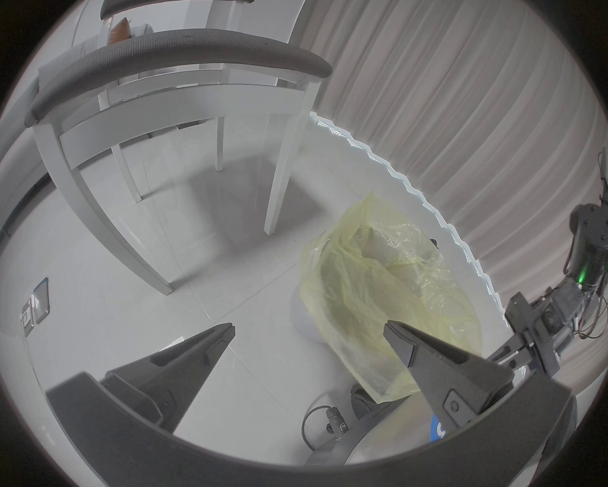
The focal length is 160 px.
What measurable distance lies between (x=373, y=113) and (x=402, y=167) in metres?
0.50

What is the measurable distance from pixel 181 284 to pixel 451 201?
1611mm

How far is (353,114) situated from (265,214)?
4.398ft

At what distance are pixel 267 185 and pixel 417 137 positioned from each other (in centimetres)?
116.3

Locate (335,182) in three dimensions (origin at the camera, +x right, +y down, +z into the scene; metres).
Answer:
(0.159, -0.316, 0.796)

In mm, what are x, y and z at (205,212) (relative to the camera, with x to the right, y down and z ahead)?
(-318, -104, 475)

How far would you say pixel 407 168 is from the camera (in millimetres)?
1119

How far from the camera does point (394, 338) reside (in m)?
0.08

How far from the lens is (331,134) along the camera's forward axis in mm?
1234

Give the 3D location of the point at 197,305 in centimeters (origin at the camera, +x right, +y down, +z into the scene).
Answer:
(-25.7, 14.7, 33.7)

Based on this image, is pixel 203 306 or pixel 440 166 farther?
pixel 440 166

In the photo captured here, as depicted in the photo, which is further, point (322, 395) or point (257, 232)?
point (257, 232)

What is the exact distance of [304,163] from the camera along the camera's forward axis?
2.642ft

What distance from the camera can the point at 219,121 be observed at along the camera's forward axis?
42.6 cm

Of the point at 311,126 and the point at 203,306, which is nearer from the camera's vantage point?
the point at 203,306

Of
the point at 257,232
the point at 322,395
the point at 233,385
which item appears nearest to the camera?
the point at 233,385

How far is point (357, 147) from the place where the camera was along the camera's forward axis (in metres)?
1.25

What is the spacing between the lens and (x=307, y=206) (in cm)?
63.0

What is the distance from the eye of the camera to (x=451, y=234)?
1.05m

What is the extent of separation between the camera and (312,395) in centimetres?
30.5

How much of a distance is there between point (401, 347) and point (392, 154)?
151.5 cm

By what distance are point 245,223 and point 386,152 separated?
4.257 ft

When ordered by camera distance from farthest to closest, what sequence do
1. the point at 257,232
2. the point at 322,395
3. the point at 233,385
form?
1. the point at 257,232
2. the point at 322,395
3. the point at 233,385
